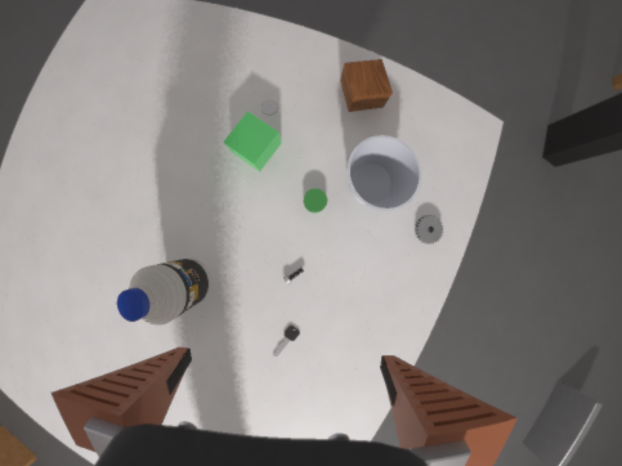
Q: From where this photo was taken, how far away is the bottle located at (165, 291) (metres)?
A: I'd estimate 0.28 m.
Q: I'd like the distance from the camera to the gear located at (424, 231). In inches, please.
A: Approximately 16 in.
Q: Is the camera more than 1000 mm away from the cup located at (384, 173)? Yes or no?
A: no
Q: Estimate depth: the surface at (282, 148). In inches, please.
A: Approximately 16 in.
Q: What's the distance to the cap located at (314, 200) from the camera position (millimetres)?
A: 398 mm from the camera.
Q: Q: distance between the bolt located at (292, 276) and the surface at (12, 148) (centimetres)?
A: Best guess: 61 cm.
